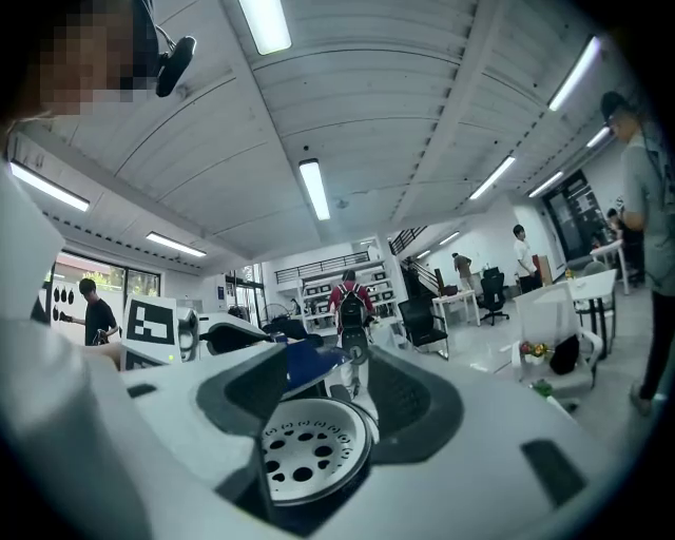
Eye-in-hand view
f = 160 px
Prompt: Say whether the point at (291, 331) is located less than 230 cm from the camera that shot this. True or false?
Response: true

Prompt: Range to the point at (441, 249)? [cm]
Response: The point at (441, 249) sits about 448.5 cm away.

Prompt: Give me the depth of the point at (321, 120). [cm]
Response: Around 122.7 cm.

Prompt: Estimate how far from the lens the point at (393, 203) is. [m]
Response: Close to 2.967 m.

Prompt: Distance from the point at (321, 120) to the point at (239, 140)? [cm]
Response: That's roughly 82.7 cm.

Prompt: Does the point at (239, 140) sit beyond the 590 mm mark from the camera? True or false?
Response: true

